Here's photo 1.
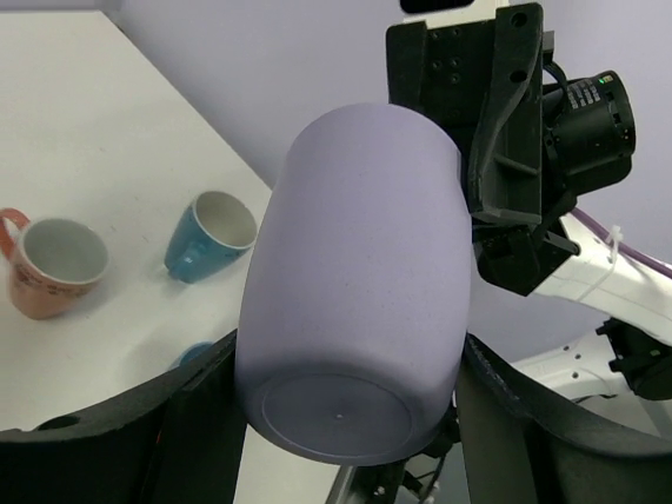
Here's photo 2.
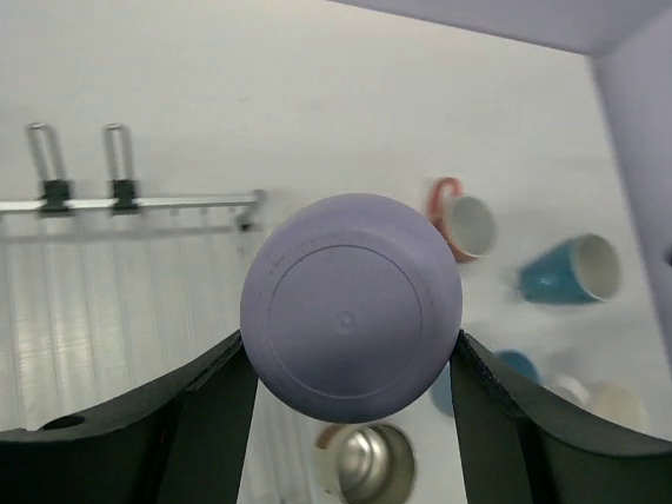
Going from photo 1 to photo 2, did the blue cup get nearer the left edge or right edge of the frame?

Right edge.

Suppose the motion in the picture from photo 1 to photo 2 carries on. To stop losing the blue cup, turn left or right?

Right.

